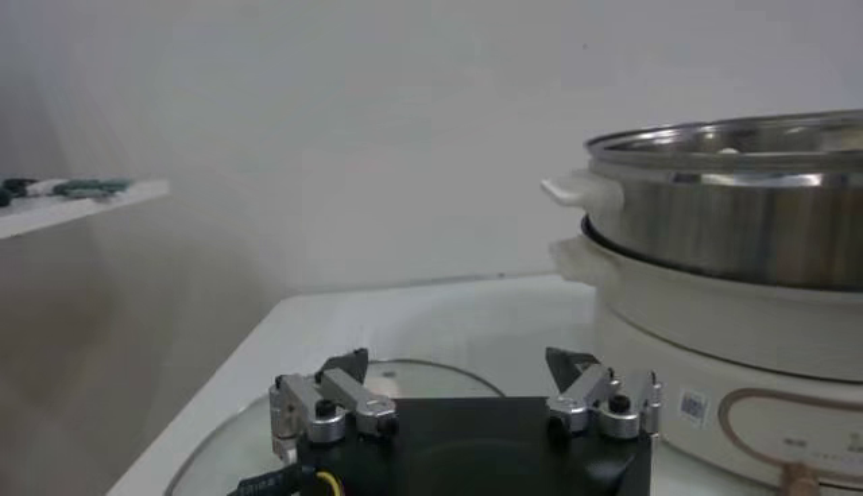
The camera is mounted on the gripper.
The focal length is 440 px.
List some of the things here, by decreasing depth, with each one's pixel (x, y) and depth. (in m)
- green object: [16, 186], 0.538 m
- green object: [72, 188], 0.483 m
- white shelf: [24, 214], 0.395 m
- glass lid: [240, 448], 0.375 m
- white electric cooker: [759, 380], 0.260 m
- stainless steel steamer pot: [774, 200], 0.229 m

